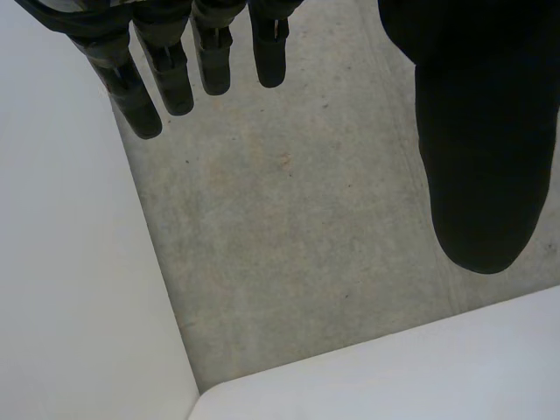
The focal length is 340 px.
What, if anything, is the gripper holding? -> The gripper does not appear to be holding anything.
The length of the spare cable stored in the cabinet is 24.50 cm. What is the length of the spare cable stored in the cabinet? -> 24.50 cm
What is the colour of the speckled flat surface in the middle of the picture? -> Grey
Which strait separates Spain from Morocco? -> The Strait of Gibraltar
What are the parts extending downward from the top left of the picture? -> They are the narrow, segmented fingers of the gripper.
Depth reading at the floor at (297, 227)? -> approx. 716 mm
